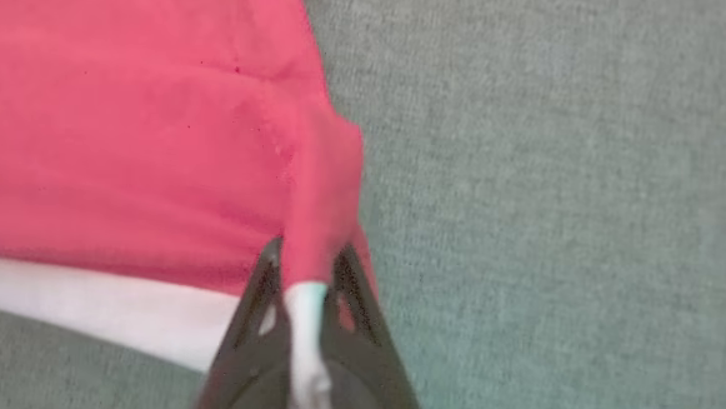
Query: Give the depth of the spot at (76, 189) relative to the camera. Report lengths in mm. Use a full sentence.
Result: The spot at (76, 189) sits 133 millimeters from the camera.
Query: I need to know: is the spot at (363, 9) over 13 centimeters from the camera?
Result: yep
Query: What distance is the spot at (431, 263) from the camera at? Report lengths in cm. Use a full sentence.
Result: The spot at (431, 263) has a depth from the camera of 16 centimeters.
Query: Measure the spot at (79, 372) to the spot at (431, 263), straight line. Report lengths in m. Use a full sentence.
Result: A string stretched from the spot at (79, 372) to the spot at (431, 263) would measure 0.09 meters.
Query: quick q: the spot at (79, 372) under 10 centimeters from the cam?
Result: nope
